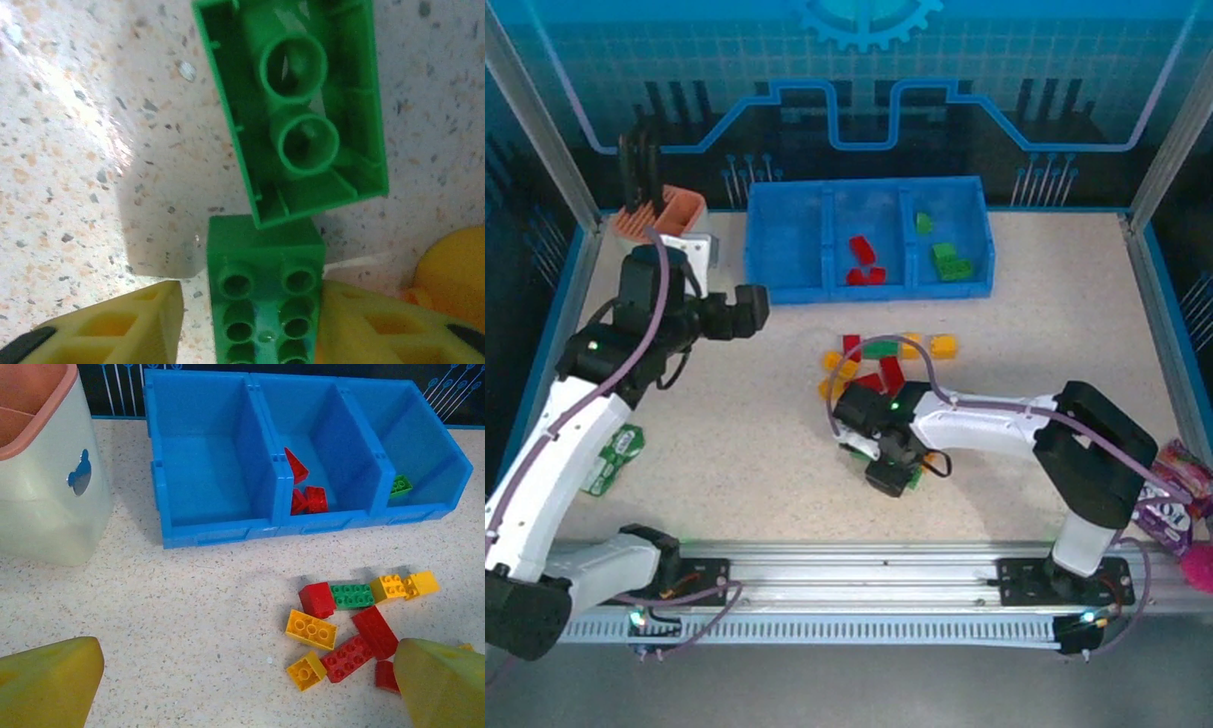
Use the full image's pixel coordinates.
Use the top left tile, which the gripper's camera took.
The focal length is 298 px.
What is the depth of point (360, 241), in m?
0.100
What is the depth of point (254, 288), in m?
0.081
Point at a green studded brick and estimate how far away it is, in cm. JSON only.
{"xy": [263, 303], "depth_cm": 8.3}
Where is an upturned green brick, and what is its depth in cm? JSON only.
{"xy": [299, 107], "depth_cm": 6.6}
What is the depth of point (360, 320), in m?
0.065
